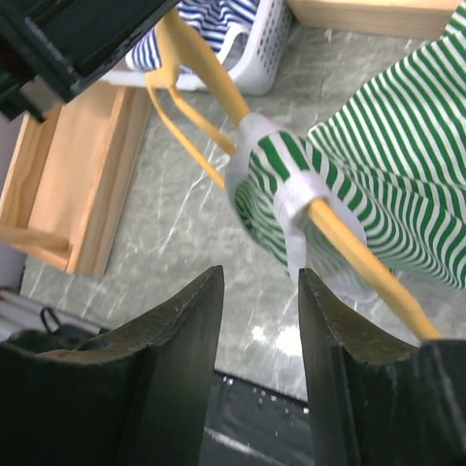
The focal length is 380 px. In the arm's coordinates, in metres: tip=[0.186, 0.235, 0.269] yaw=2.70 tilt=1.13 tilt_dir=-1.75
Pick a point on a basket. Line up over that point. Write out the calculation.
Basket: at (252, 73)
Spot straight below the gripper: (397, 292)
Offset right in the image ~ -0.114 m
Offset up in the image ~ 0.222 m
Image right, in the arm's axes = (cos(yaw), sin(yaw)) = (cos(2.70), sin(2.70)) = (-0.904, 0.427)
Image up, in the arm's axes = (-sin(yaw), cos(yaw)) = (-0.427, -0.904)
Move = offset right * image right + offset up * image up = -0.114 * (-0.904, 0.427) + 0.222 * (-0.427, -0.904) = (0.008, -0.249) m
Goal = tip + move = (0.186, 0.235) + (0.008, -0.249) = (0.194, -0.014) m
Distance to move = sqrt(0.008**2 + (-0.249)**2) = 0.249 m
Lined up before the move (within 0.02 m)? 0.249 >= 0.02, so no
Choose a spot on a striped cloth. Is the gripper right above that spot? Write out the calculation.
Striped cloth: at (447, 157)
Spot straight below the gripper: (397, 292)
Offset right in the image ~ 0.057 m
Offset up in the image ~ 0.112 m
Image right, in the arm's axes = (cos(yaw), sin(yaw)) = (cos(2.70), sin(2.70)) = (-0.904, 0.427)
Image up, in the arm's axes = (-sin(yaw), cos(yaw)) = (-0.427, -0.904)
Move = offset right * image right + offset up * image up = 0.057 * (-0.904, 0.427) + 0.112 * (-0.427, -0.904) = (-0.099, -0.077) m
Goal = tip + move = (0.186, 0.235) + (-0.099, -0.077) = (0.087, 0.158) m
Distance to move = sqrt((-0.099)**2 + (-0.077)**2) = 0.125 m
Lined up (within 0.02 m)? 0.125 >= 0.02, so no
